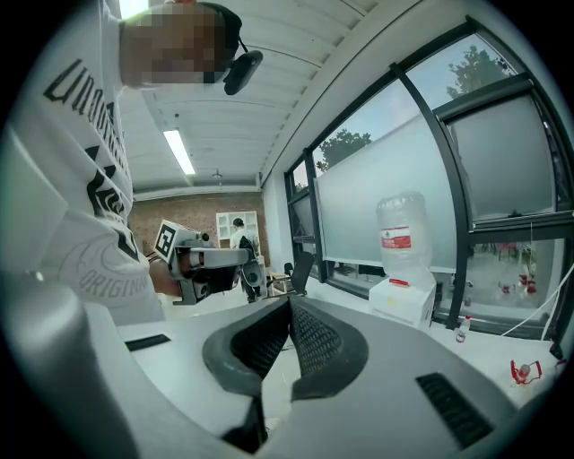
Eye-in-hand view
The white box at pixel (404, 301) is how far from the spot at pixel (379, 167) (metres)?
1.16
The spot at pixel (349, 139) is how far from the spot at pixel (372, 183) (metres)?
0.65
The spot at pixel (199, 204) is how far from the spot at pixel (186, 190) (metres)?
0.50
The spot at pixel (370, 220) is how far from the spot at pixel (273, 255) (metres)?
2.46
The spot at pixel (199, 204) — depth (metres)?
3.10
